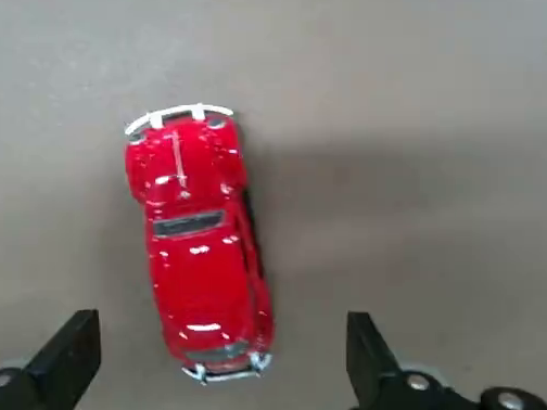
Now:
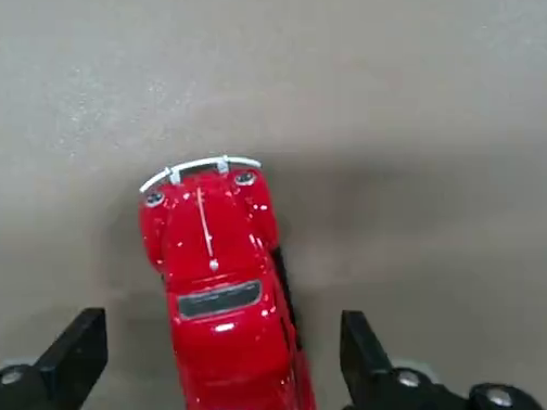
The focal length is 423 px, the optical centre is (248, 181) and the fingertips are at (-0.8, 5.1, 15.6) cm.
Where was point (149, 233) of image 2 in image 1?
[132, 168]
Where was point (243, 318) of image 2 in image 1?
[208, 240]
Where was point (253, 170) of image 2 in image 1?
[225, 117]
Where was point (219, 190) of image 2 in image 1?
[194, 133]
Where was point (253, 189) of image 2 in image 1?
[223, 132]
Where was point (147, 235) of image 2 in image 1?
[130, 171]
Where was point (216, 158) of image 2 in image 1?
[192, 106]
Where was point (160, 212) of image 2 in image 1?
[141, 149]
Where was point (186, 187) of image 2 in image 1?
[165, 129]
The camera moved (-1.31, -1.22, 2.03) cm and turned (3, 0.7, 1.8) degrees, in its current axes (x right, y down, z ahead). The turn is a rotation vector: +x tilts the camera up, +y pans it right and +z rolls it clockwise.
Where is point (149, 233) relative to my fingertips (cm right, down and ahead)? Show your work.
Same point in image 1: (132, 168)
Lens distortion: small
Corrected for the turn = (132, 168) rotated by (-3, -0.7, -1.8) degrees = (126, 194)
Shift in y = 194 - 233 = -39 px
Pixels from centre = 194 - 181 = 13 px
Depth = (focal length * move down - pixels from centre * move ahead) / shift = (423 * (-1.22) - 13 * 2.03) / (-39) = (-516.06 - 26.39) / (-39) = -542.45 / (-39) = 13.9 cm
Right of the camera = (x - centre x) * depth / focal length = (149 - 248) * 13.9 / 423 = -3.3 cm
Down from the camera = (y - centre y) * depth / focal length = (233 - 181) * 13.9 / 423 = 1.7 cm
From the fingertips = (right, down, depth) - fingertips = (-3.3, 1.7, 13.9) - (-0.8, 5.1, 15.6) = (-2.5, -3.4, -1.7) cm
Between the fingers? no
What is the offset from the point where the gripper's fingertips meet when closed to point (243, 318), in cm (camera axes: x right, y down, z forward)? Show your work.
Same point in image 1: (208, 240)
Lens distortion: small
Corrected for the turn = (208, 240) rotated by (-3, -0.7, -1.8) degrees = (205, 264)
Shift in y = 264 - 318 = -54 px
Pixels from centre = 264 - 181 = 83 px
Depth = (focal length * move down - pixels from centre * move ahead) / shift = (423 * (-1.22) - 83 * 2.03) / (-54) = (-516.06 - 168.49) / (-54) = -684.55 / (-54) = 12.7 cm
Right of the camera = (x - centre x) * depth / focal length = (243 - 248) * 12.7 / 423 = -0.2 cm
Down from the camera = (y - centre y) * depth / focal length = (318 - 181) * 12.7 / 423 = 4.1 cm
From the fingertips = (right, down, depth) - fingertips = (-0.2, 4.1, 12.7) - (-0.8, 5.1, 15.6) = (0.6, -1.0, -2.9) cm
Between the fingers? maybe
